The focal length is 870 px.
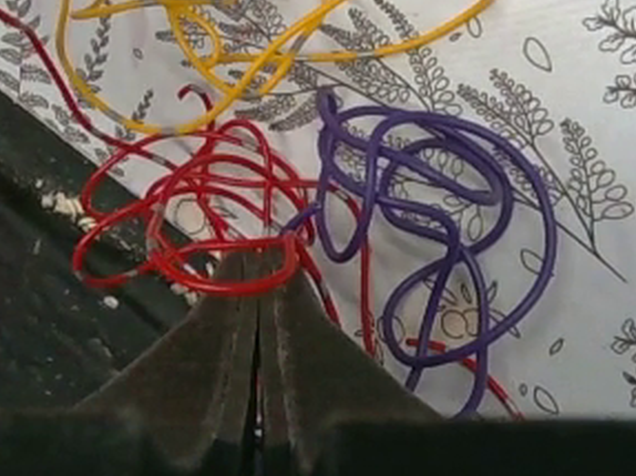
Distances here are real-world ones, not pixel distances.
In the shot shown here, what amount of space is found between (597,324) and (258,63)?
0.277ft

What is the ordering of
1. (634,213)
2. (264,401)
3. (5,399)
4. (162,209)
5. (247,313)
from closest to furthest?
1. (264,401)
2. (247,313)
3. (634,213)
4. (162,209)
5. (5,399)

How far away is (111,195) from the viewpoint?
0.686 ft

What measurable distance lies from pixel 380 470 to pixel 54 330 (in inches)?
7.76

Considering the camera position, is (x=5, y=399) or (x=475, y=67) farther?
(x=5, y=399)

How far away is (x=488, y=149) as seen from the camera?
0.521ft

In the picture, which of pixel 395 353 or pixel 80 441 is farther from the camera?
pixel 395 353

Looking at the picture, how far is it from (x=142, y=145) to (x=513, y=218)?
3.41 inches

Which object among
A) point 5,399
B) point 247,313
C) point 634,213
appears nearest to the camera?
point 247,313

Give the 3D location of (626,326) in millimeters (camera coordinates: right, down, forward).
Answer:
(51, 14, 149)

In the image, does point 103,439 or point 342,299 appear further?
point 342,299

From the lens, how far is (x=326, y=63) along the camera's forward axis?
17.4cm

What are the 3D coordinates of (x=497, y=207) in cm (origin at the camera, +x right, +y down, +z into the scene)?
(3.2, -0.6, 15.8)

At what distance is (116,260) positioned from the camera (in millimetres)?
211

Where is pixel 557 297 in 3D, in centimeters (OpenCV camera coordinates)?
(4.1, 1.0, 15.4)

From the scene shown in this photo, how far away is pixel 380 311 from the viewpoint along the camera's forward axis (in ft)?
0.558

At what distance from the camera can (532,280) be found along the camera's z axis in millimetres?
156

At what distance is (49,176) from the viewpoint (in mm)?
227

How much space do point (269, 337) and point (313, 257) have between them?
74 mm

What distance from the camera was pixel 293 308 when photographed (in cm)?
11.3

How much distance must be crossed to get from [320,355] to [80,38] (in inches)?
5.44

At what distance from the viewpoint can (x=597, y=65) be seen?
0.490 ft
